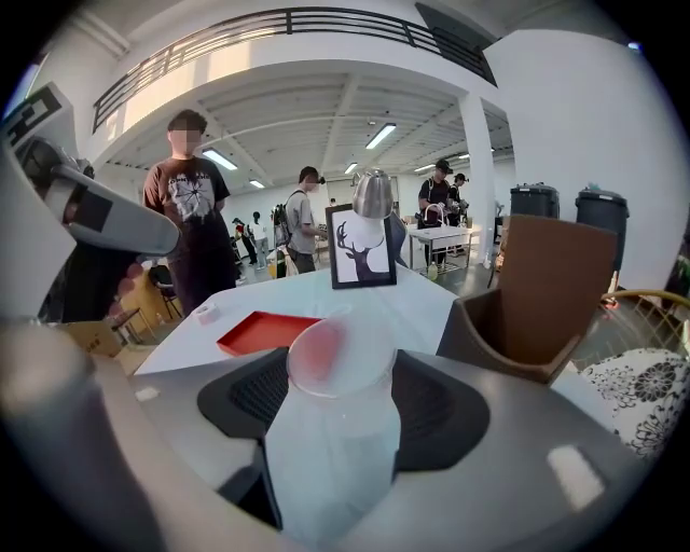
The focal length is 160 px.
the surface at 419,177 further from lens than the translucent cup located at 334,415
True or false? true
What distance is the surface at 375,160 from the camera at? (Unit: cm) around 428.9cm
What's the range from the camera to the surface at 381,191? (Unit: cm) around 19.5cm
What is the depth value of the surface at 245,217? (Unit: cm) around 441.1cm
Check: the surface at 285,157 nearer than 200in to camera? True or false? true
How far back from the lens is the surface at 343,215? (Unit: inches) around 14.7in
